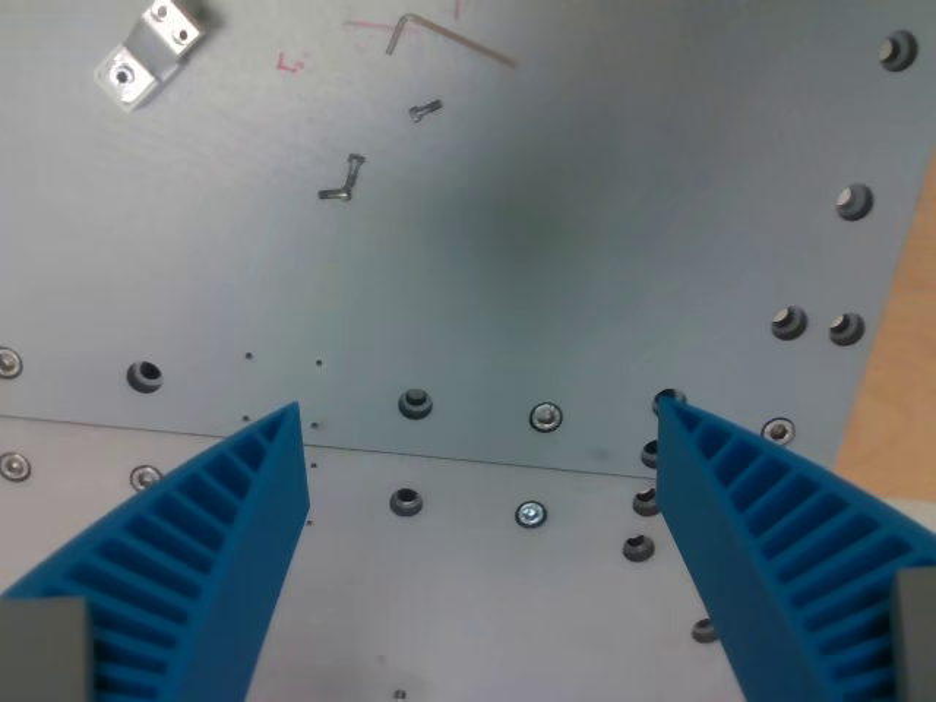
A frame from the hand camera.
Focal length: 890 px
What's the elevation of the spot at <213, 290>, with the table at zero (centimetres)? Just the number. 0.0
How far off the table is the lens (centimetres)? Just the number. 42.4
